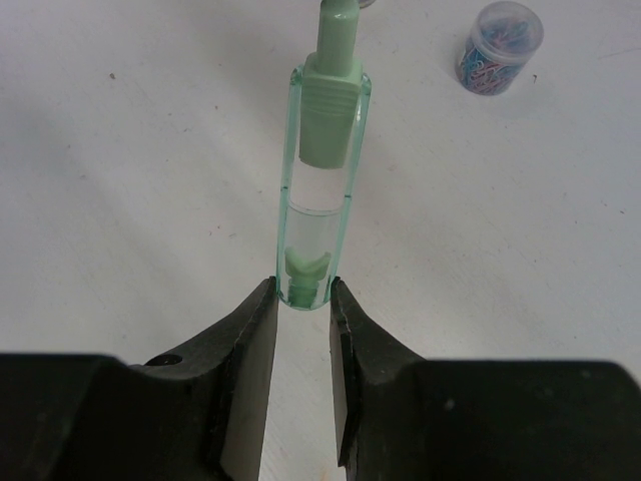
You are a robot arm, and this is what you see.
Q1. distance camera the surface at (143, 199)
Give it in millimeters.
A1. 335 millimeters

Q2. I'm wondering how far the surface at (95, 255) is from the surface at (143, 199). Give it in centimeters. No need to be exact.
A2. 6 centimeters

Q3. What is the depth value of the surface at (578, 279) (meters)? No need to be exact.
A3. 0.33 meters

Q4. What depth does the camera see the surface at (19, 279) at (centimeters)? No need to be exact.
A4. 31 centimeters

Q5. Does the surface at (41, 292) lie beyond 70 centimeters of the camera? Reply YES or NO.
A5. NO

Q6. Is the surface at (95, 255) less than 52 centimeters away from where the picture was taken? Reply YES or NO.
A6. YES

